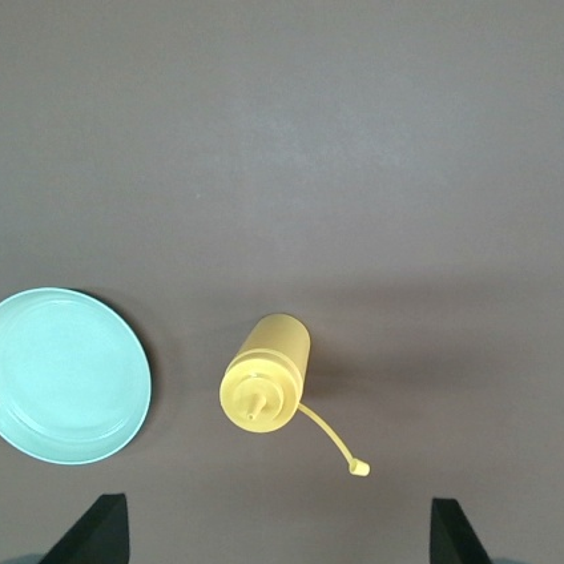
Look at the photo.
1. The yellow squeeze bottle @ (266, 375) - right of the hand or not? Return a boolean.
False
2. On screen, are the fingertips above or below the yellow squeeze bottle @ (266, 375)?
Below.
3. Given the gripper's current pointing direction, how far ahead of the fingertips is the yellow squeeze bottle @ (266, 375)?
~229 millimetres.
